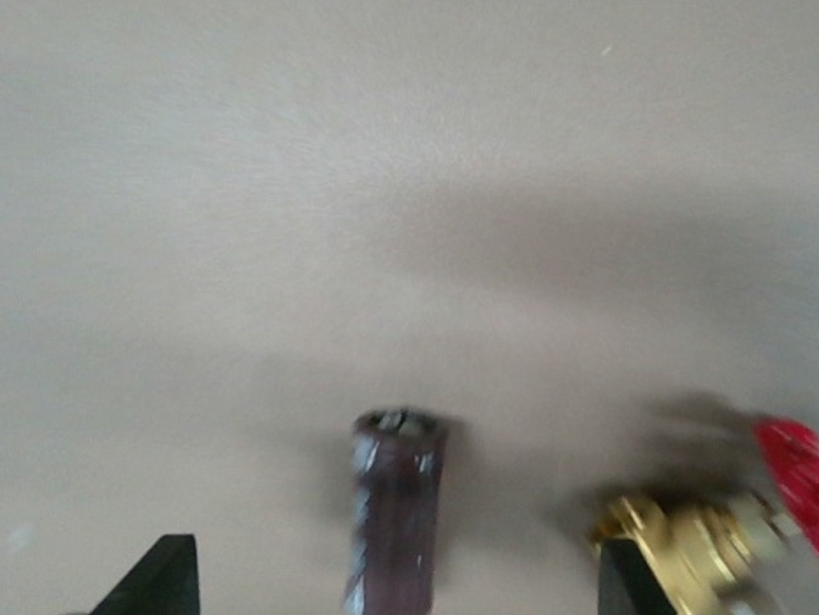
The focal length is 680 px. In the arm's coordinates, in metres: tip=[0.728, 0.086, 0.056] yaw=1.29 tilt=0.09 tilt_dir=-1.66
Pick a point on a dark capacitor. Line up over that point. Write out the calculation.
Dark capacitor: at (398, 517)
Going straight down, the gripper lands at: (419, 509)
Offset right in the image ~ -0.006 m
Offset up in the image ~ -0.002 m
Image right, in the arm's axes = (cos(yaw), sin(yaw)) = (cos(1.29), sin(1.29)) = (0.277, 0.961)
Image up, in the arm's axes = (-sin(yaw), cos(yaw)) = (-0.961, 0.277)
Move = offset right * image right + offset up * image up = -0.006 * (0.277, 0.961) + (-0.002) * (-0.961, 0.277) = (0.000, -0.006) m
Target = tip + move = (0.728, 0.086) + (0.000, -0.006) = (0.728, 0.080) m
Length of the move = sqrt(0.000**2 + (-0.006)**2) = 0.006 m
Lined up to begin with (within 0.02 m)? 0.006 < 0.02, so yes
